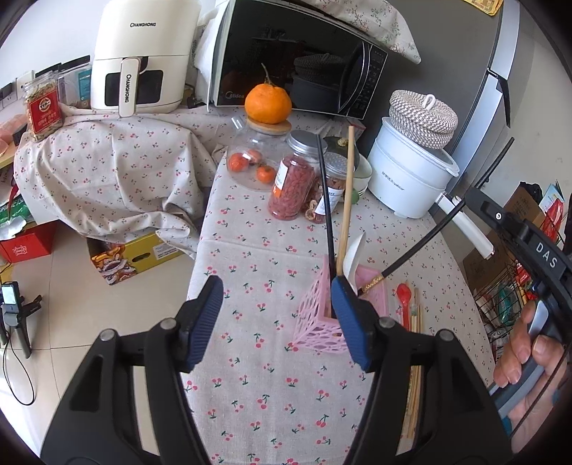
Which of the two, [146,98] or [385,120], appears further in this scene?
[385,120]

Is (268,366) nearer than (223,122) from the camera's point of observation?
Yes

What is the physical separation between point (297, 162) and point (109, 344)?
0.976ft

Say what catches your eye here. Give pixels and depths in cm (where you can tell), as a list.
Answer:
- cherry-print tablecloth (271,386): 19.8 cm
- pink lattice basket (319,322): 17.0 cm
- white pot (412,178): 40.3 cm
- black chopstick (325,200)
- red spoon (404,297): 31.5 cm
- wooden chopstick (347,200)

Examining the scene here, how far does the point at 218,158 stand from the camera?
50.4cm

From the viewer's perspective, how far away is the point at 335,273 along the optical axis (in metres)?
0.208

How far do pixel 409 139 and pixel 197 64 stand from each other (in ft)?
1.628

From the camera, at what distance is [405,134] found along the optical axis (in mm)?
377

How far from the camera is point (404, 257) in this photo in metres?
0.203

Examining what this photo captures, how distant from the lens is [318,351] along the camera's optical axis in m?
0.239

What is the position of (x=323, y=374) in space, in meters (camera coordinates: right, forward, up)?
(0.057, 0.218, -0.181)

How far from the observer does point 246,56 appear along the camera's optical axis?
32.9cm

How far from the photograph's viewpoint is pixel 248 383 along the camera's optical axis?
7.70 inches

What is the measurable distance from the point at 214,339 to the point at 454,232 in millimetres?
1537

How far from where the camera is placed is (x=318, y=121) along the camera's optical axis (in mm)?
578

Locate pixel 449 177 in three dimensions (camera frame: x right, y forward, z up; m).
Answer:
(0.391, 0.375, 0.107)

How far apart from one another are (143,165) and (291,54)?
391 millimetres

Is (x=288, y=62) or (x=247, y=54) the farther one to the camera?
(x=288, y=62)
